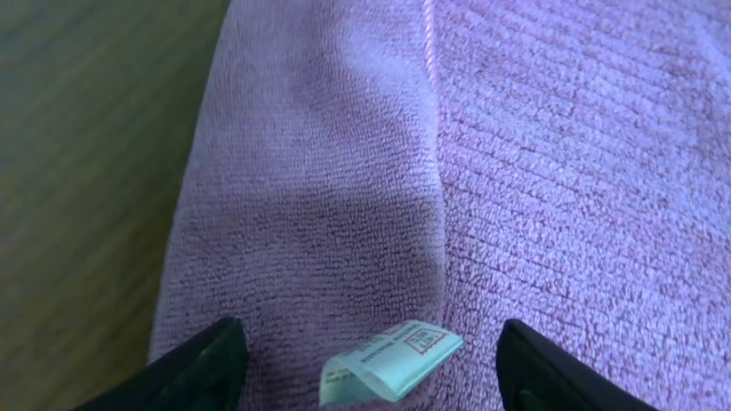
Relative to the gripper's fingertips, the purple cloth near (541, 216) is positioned 62 millimetres to the right, 12 millimetres up and 45 millimetres forward.
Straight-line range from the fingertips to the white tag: 22 millimetres.
